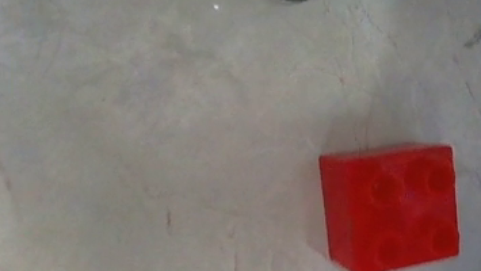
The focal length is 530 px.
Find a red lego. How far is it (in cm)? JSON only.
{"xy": [389, 197], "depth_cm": 14.1}
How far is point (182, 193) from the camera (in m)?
0.144
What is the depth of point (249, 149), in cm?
14.8
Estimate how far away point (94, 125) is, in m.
0.136
